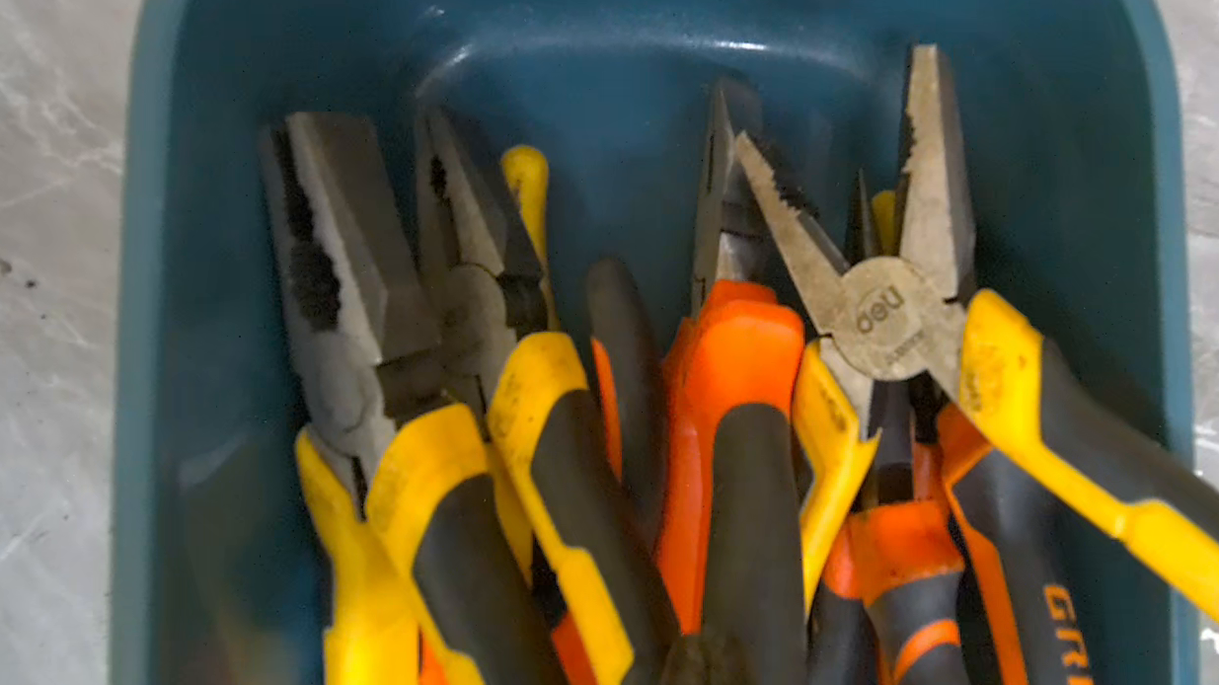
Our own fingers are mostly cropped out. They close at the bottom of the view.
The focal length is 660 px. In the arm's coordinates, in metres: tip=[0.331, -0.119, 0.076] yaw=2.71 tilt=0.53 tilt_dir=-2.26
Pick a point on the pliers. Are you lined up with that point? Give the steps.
Pliers: pixel (511, 368)
Spot straight below the gripper: (682, 611)
Offset right in the image ≈ -0.030 m
Offset up in the image ≈ 0.039 m
Image right, in the arm's axes = (cos(yaw), sin(yaw)) = (cos(2.71), sin(2.71)) = (-0.908, 0.418)
Image up, in the arm's axes = (-sin(yaw), cos(yaw)) = (-0.418, -0.908)
Move = offset right * image right + offset up * image up = -0.030 * (-0.908, 0.418) + 0.039 * (-0.418, -0.908) = (0.011, -0.048) m
Goal = tip + move = (0.331, -0.119) + (0.011, -0.048) = (0.342, -0.167) m
Distance to move = sqrt(0.011^2 + (-0.048)^2) = 0.049 m
Lined up (within 0.02 m)? 0.049 >= 0.02, so no
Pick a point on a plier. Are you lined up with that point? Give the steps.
Plier: pixel (900, 314)
Spot straight below the gripper: (682, 611)
Offset right in the image ≈ 0.036 m
Offset up in the image ≈ 0.049 m
Image right, in the arm's axes = (cos(yaw), sin(yaw)) = (cos(2.71), sin(2.71)) = (-0.908, 0.418)
Image up, in the arm's axes = (-sin(yaw), cos(yaw)) = (-0.418, -0.908)
Move = offset right * image right + offset up * image up = 0.036 * (-0.908, 0.418) + 0.049 * (-0.418, -0.908) = (-0.053, -0.029) m
Goal = tip + move = (0.331, -0.119) + (-0.053, -0.029) = (0.278, -0.148) m
Distance to move = sqrt((-0.053)^2 + (-0.029)^2) = 0.060 m
Lined up (within 0.02 m)? 0.060 >= 0.02, so no
